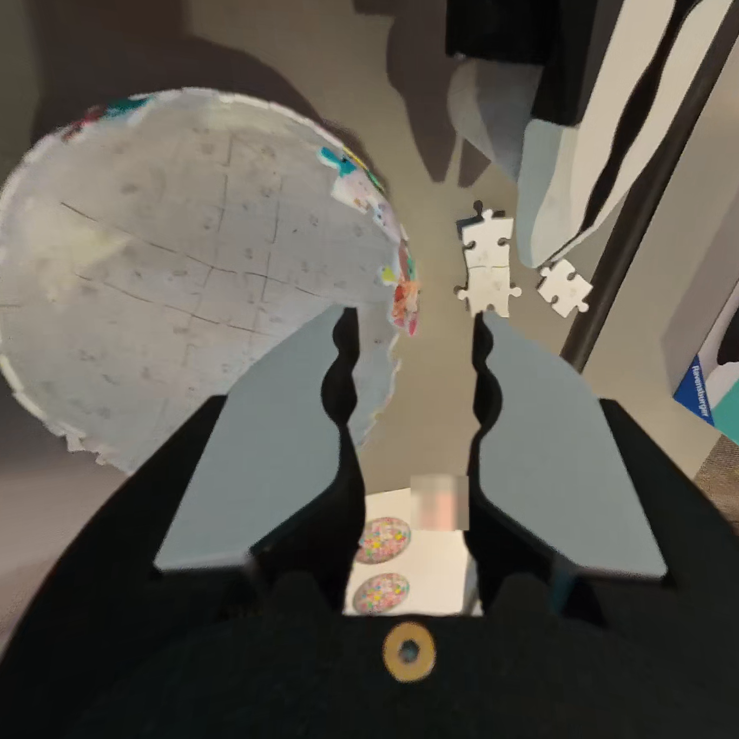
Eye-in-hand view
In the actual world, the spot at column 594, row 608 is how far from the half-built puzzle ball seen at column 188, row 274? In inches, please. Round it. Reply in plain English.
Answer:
Estimated: 8 inches.
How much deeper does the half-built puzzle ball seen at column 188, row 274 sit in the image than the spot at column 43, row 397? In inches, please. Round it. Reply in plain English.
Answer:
Something like 3 inches.
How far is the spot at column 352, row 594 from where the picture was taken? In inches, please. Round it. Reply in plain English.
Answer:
Depth: 14 inches.
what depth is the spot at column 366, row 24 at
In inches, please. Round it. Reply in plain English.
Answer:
7 inches from the camera.
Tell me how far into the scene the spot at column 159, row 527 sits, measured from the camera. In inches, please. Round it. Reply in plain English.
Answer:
Its depth is about 3 inches.
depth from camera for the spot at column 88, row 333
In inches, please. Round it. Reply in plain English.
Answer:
About 6 inches from the camera.
